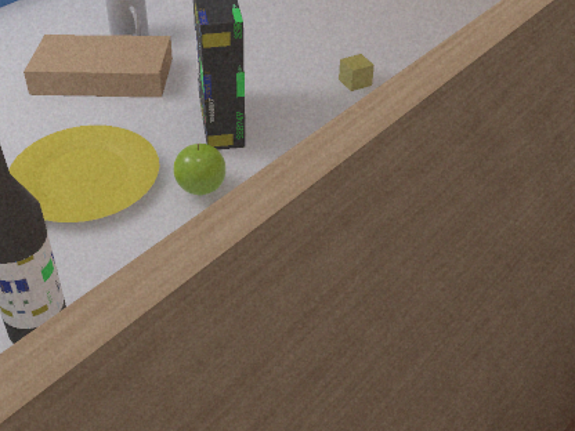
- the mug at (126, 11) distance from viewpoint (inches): 52.4
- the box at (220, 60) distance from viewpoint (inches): 41.0
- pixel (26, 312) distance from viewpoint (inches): 32.1
